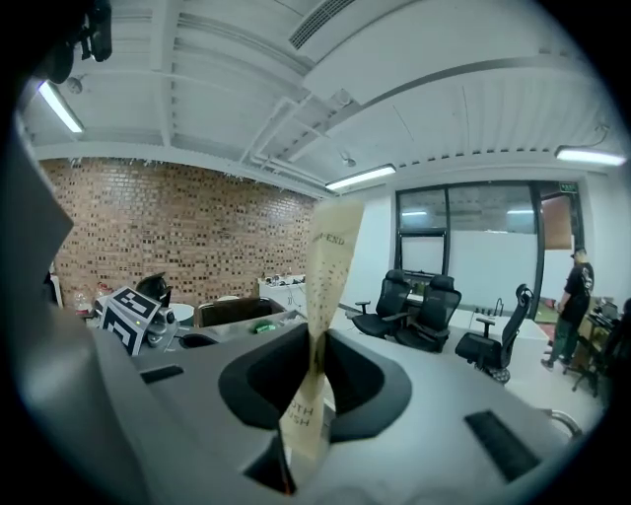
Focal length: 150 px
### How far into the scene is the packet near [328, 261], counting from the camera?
Its depth is about 0.11 meters.

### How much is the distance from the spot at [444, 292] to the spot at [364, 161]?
It's about 2.25 meters.

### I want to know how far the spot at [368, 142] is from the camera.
1.71 meters from the camera.

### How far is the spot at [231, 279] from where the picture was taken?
I'd estimate 2.01 meters.

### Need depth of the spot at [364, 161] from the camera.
I'd say 2.21 meters.

